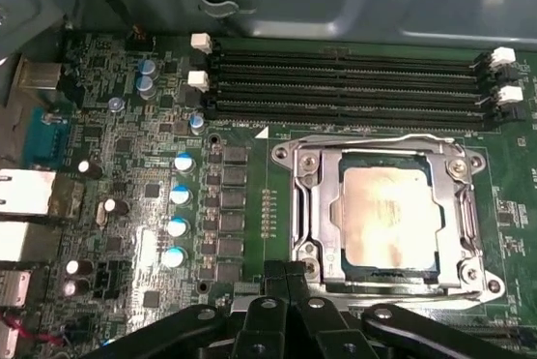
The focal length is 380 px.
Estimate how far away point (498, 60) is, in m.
0.183
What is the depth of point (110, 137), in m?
0.183
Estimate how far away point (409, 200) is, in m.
0.169
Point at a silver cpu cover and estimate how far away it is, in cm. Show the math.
Position in the image: (384, 227)
Endpoints: (291, 223), (476, 221)
Span in pixels = √((476 - 291)² + (223 - 221)²) = 185 px
True span ≈ 8.2 cm
Depth = focal length · true span / span in pixels = 380 · 8.2 / 185 = 16.8 cm
